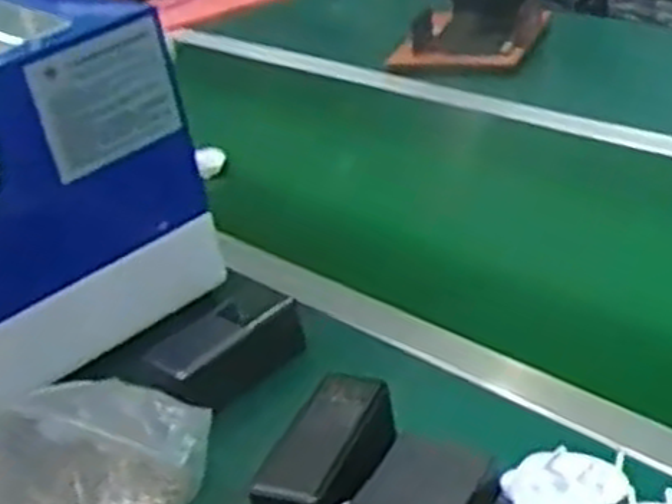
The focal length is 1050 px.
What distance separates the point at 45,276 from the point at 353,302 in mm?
321

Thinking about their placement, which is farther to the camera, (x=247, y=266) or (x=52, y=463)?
(x=247, y=266)

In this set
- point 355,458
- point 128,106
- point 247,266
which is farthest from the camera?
point 247,266

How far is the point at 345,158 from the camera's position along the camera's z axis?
1.314 metres

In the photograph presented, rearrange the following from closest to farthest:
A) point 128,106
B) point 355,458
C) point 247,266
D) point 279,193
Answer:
point 355,458 < point 128,106 < point 247,266 < point 279,193

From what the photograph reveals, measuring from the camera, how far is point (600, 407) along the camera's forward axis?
1076 mm

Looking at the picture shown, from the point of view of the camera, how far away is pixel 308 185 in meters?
1.286

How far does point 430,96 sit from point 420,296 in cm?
28.1

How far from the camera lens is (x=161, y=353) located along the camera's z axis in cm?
81.5

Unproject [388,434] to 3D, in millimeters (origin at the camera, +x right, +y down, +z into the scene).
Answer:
(35, 121, 694)

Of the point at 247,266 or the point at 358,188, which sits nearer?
the point at 247,266

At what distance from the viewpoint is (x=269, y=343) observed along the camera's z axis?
816 mm

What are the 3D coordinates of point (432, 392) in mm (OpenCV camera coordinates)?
(77, 111, 827)

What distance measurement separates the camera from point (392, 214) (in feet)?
4.608

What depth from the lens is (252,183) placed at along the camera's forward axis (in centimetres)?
120.3

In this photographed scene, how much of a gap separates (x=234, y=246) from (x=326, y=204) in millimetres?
407

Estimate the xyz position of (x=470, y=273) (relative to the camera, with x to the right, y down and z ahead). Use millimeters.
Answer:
(194, 31, 1509)

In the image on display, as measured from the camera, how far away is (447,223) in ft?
4.808

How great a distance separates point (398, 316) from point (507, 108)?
496mm

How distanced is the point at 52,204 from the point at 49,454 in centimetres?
18.4

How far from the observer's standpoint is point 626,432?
1067 mm

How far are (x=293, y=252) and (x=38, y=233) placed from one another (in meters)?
0.547

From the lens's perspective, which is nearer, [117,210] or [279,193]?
[117,210]
